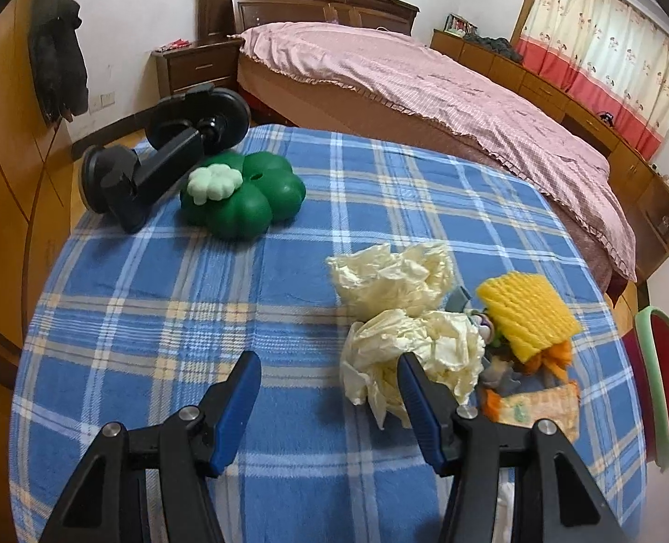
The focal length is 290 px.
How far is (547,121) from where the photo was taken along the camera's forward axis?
1141 millimetres

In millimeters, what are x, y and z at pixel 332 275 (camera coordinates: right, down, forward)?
(-1, 2, 147)

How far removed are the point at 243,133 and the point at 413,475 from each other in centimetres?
29.7

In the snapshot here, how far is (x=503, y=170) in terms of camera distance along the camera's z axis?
0.636 m

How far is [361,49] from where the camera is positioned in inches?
48.36

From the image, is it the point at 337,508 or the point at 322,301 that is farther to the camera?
the point at 322,301

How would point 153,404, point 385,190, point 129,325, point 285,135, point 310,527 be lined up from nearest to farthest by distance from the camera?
point 310,527 → point 153,404 → point 129,325 → point 385,190 → point 285,135

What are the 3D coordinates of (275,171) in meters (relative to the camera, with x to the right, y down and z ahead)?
(-0.044, -0.076, 0.204)

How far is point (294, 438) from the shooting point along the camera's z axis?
4.81 inches

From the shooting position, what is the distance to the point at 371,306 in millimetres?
141

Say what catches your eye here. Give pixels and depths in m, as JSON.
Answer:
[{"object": "blue plaid tablecloth", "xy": [160, 330], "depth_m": 0.143}]

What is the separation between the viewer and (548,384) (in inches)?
6.08

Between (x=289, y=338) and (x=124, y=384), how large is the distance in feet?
0.337

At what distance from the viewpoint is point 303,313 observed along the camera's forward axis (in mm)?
166

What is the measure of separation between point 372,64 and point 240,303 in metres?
1.142

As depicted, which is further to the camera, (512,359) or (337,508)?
(512,359)

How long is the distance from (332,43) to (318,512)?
170.5cm

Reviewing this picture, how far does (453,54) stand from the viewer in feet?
7.473
